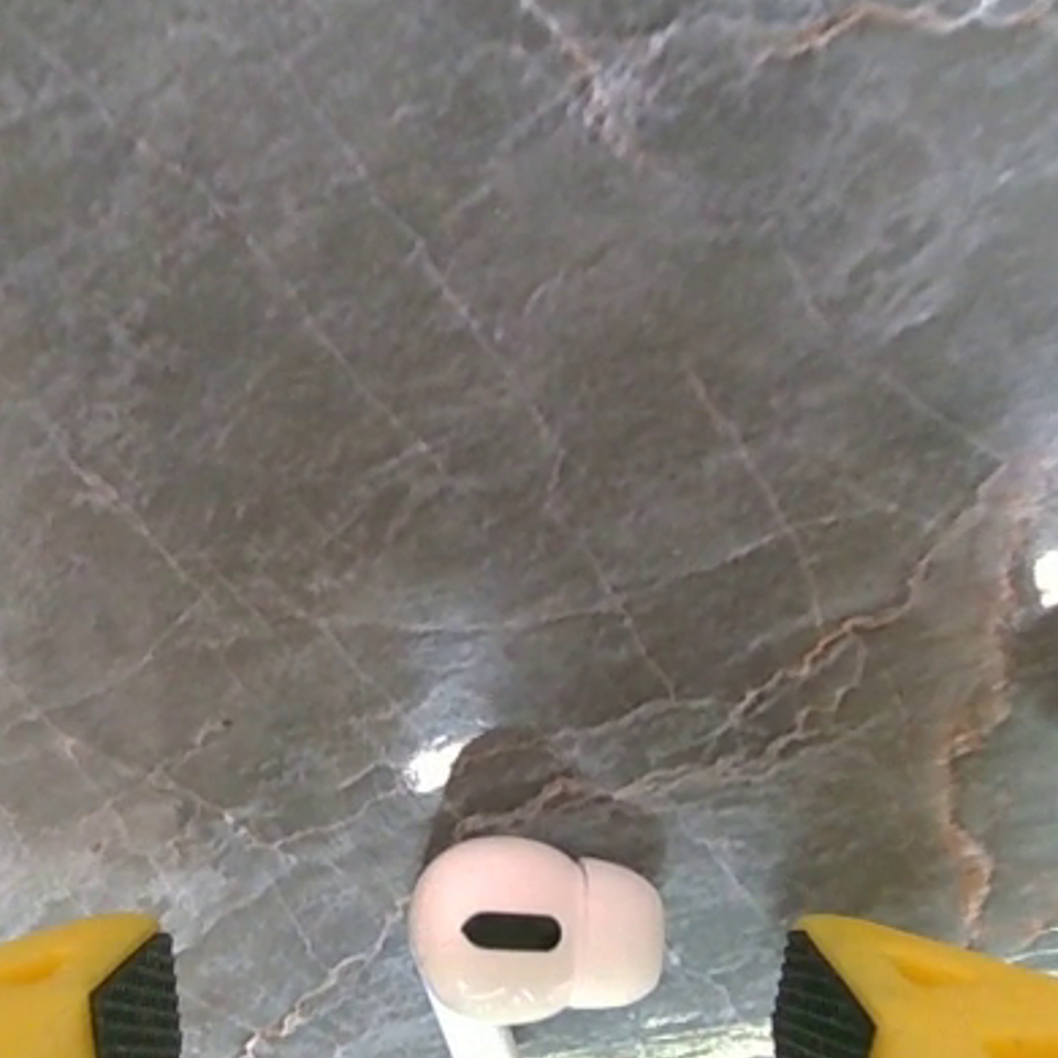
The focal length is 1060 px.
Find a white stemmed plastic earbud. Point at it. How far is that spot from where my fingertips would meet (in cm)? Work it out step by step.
Where the fingertips would meet: at (476, 962), depth ≈ 9.3 cm
White stemmed plastic earbud: at (527, 939), depth ≈ 8.6 cm
Ahead = object depth - fingertip depth = 8.6 - 9.3 = -0.7 cm
Right of the fingertips ≈ 0.4 cm
Down from the fingertips ≈ -0.4 cm
Straight-line distance = √(ahead² + right² + down²) = √((-0.7)² + 0.4² + (-0.4)²) = 0.9 cm
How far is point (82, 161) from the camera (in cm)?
7.8
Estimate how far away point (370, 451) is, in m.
0.084
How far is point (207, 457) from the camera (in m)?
0.086
